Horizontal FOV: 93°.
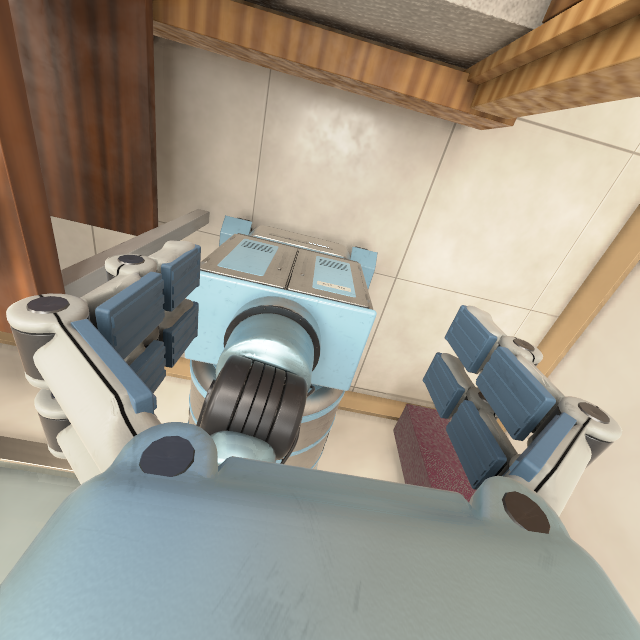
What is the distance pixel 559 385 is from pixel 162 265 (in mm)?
1568

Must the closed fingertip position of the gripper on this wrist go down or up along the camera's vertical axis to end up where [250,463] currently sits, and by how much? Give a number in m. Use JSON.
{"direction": "down", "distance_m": 0.025}

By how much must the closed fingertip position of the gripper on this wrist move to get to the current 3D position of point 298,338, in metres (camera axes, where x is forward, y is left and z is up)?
(0.403, 0.041, -0.034)

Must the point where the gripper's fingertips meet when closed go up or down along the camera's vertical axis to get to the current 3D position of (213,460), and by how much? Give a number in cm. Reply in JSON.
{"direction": "down", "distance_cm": 2.3}

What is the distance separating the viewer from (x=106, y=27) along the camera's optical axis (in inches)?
25.06

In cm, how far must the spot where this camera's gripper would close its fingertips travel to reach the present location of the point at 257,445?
32.8

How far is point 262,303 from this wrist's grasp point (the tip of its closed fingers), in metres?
0.458

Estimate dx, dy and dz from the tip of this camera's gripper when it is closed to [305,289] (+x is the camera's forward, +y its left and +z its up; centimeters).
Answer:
(50.7, 3.4, 6.6)

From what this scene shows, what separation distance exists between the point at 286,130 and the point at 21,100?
0.773 m

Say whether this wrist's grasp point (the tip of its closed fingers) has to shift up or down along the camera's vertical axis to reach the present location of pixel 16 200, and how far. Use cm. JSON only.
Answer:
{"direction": "up", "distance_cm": 14.9}

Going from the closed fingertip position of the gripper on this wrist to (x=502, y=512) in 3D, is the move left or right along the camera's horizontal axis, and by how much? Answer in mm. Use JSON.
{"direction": "right", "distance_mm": 30}

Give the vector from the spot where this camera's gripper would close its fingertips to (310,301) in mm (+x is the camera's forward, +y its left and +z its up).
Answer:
(479, 22, 38)

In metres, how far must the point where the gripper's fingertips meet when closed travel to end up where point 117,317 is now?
0.088

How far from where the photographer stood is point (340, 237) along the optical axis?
116.3 cm

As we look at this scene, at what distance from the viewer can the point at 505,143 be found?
3.273ft

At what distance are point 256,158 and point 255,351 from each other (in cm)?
81.7

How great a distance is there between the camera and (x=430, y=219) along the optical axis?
1121 mm

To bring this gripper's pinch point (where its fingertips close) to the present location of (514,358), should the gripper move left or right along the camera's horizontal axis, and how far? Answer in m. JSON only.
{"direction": "right", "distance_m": 0.067}

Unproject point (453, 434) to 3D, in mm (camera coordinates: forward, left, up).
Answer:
(129, -57, -49)

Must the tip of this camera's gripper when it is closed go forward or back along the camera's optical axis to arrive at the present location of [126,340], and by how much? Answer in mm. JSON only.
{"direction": "back", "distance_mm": 60}
